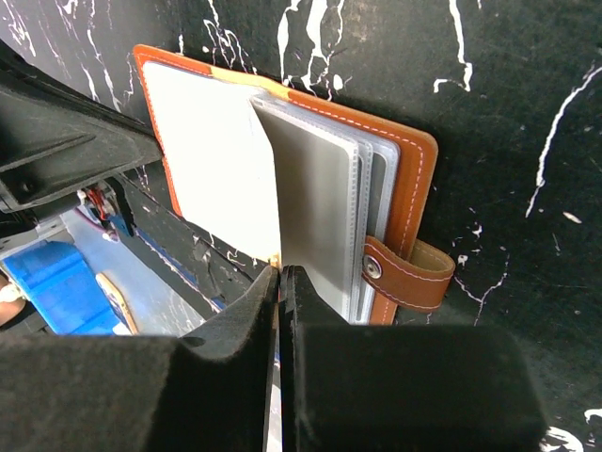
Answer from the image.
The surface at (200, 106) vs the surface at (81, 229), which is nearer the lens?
surface at (200, 106)

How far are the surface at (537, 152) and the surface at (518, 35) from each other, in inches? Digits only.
1.1

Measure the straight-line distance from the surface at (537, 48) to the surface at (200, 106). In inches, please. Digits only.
5.0

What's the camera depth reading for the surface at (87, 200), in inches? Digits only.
16.1

